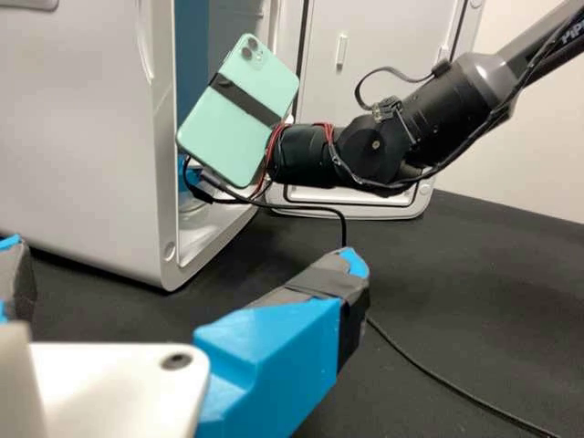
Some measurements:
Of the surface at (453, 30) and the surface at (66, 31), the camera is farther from the surface at (453, 30).
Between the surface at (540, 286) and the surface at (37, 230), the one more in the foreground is the surface at (37, 230).
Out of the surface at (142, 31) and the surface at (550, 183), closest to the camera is the surface at (142, 31).
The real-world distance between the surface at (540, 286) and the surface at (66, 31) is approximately 22.6 inches.
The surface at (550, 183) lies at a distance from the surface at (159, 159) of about 26.5 inches.
